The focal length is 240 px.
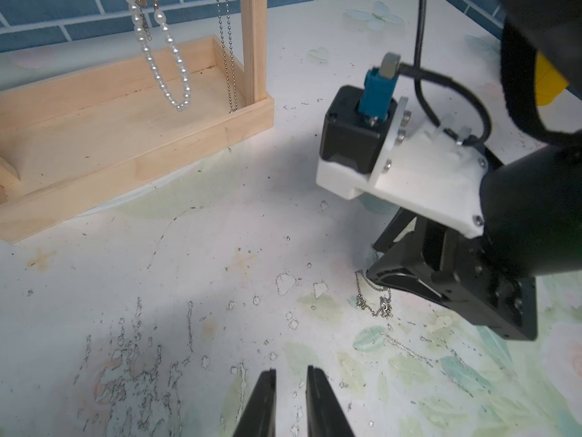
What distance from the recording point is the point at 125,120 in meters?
0.310

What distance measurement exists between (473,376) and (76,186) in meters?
0.399

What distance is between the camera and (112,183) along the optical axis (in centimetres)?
24.8

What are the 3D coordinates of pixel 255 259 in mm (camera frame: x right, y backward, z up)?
(-36, -244, -39)

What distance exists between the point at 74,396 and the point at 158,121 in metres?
0.275

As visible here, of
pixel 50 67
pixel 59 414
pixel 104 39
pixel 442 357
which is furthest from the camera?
pixel 104 39

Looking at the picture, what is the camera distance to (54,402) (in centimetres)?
17.5

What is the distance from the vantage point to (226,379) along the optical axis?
7.60 inches

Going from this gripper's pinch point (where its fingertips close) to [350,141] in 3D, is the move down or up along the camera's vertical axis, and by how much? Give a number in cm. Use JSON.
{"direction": "up", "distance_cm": 9.0}

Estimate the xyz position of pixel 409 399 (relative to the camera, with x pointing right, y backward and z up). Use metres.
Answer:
(0.101, -0.199, -0.144)

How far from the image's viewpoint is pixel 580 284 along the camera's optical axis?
0.885ft

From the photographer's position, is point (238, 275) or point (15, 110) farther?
point (15, 110)

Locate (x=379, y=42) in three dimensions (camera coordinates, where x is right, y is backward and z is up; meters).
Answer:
(0.159, -0.462, 0.297)

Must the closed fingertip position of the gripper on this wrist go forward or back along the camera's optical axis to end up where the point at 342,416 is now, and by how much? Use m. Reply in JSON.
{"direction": "back", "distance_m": 0.027}

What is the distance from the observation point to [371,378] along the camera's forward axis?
204 mm

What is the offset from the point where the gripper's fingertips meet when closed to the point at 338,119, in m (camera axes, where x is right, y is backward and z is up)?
(0.022, -0.025, 0.099)

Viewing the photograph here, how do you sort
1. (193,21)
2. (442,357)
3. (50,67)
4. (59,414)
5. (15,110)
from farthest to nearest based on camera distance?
(193,21) > (50,67) > (15,110) > (442,357) > (59,414)

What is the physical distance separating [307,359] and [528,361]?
0.214m

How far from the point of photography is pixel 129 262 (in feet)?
0.755

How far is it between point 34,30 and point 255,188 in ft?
1.307

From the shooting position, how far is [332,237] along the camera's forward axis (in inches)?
10.41

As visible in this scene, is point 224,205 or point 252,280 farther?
point 224,205

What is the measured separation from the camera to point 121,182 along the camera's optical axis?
0.254 metres

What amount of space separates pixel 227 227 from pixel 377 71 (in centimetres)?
19.5

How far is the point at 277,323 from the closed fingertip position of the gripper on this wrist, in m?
0.131

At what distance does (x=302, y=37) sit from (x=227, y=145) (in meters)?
0.267
